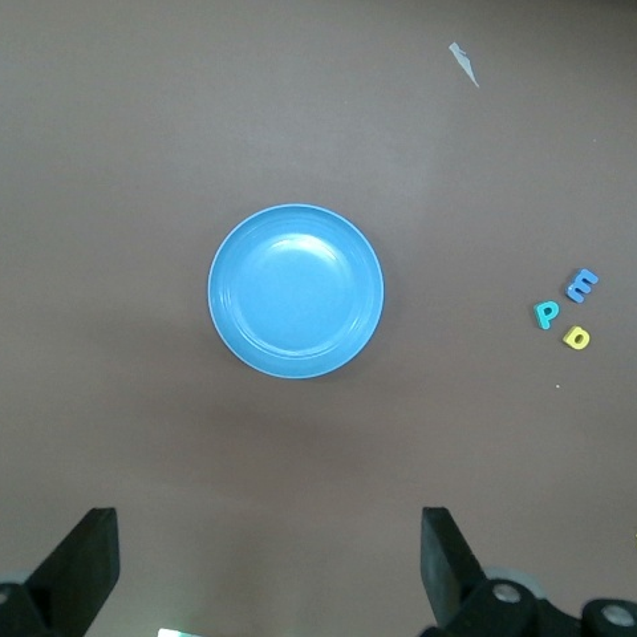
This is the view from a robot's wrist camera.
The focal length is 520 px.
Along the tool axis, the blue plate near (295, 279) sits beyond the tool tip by 43.8 cm.
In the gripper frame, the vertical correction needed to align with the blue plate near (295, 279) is 7.6 cm up.
